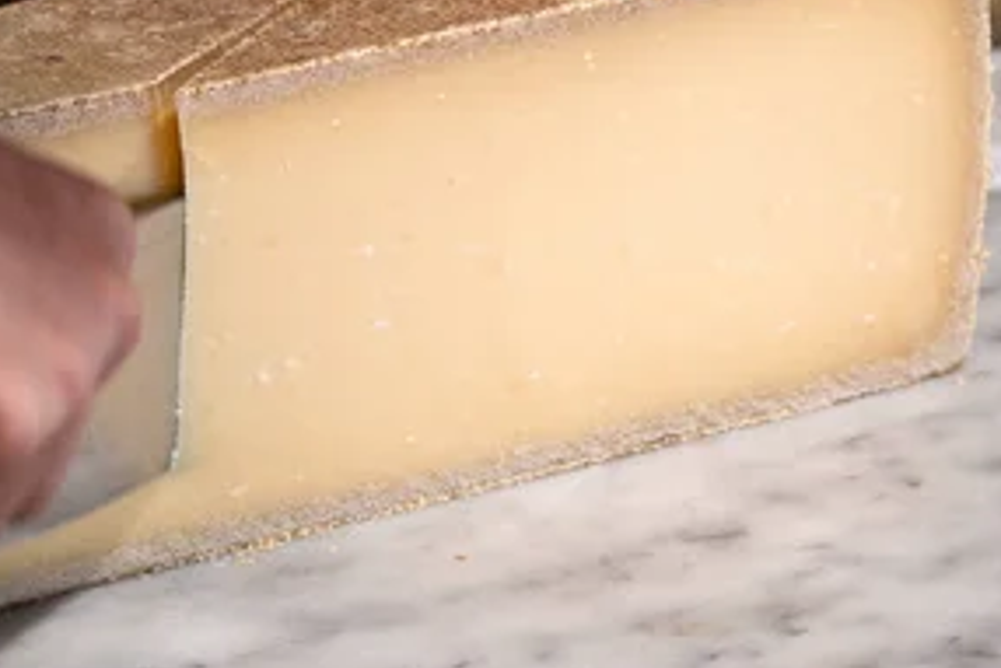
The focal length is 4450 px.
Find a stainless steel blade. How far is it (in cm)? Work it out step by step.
Location: (131, 393)
Opposite edges: (85, 515), (180, 201)
Size in the image = √((180 − 85)² + (515 − 201)²) = 328 px
Real size ≈ 6.4 cm
Distance from the camera = focal length × real size ÷ size in the image = 4450 × 6.4 ÷ 328 = 86.8 cm
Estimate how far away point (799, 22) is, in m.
0.931
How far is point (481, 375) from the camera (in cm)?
91.4
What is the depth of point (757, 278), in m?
0.942
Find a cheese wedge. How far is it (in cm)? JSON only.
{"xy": [547, 211], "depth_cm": 91.3}
